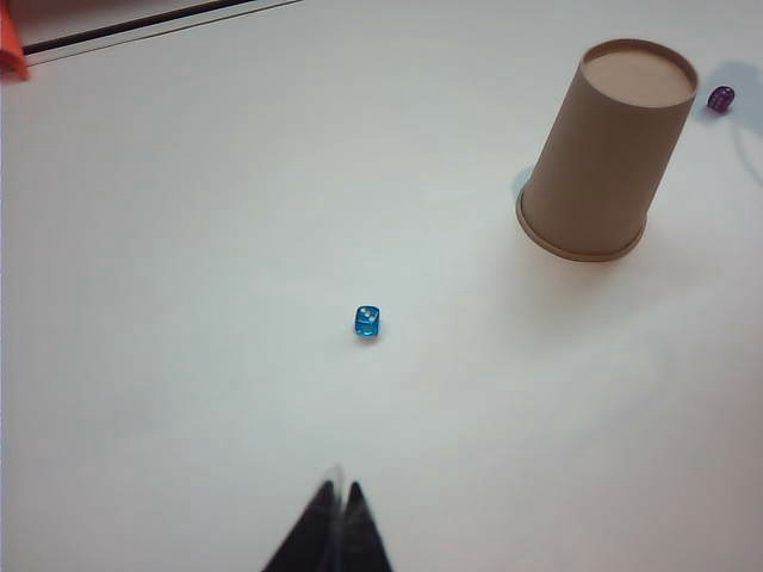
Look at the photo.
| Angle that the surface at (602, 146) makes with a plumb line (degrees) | 5 degrees |
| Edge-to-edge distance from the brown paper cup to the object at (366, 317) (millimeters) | 103 mm |
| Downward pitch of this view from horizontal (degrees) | 55 degrees |
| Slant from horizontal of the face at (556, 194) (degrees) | 84 degrees |
